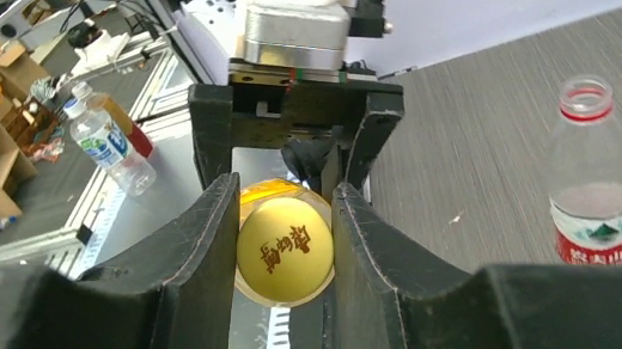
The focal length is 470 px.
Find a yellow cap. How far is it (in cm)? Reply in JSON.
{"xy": [286, 238], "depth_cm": 13.5}
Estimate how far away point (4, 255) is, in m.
0.865
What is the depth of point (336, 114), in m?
0.271
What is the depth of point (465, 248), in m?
0.508
